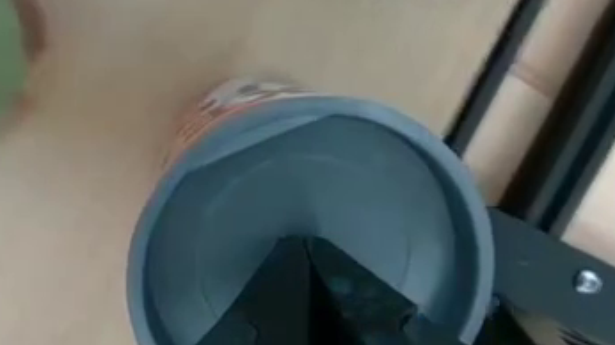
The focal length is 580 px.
Depth to the point at x=397, y=64, please. In centimeters, please. No need to be exact. Write numbers in words. -> nineteen centimetres
What's the distance to the point at x=178, y=212 from the camera position? In centimeters, please. No need to be exact. Write numbers in words. -> eleven centimetres
Depth of the point at x=31, y=232 from the viewer? In centimeters, please. No need to be exact. Write numbers in words. -> eighteen centimetres
Give me the direct distance from the point at x=96, y=187 to the point at x=423, y=278. In centimeters, please. No need to be exact. Write numbers in words. -> eleven centimetres
Find the difference in distance from the camera, the point at x=96, y=187 versus the point at x=423, y=278. In centimeters, please. No need to be exact. Write numbers in words. -> six centimetres
Check if the point at x=583, y=70 is closer to camera than the point at x=116, y=237. Answer yes or no. -> no
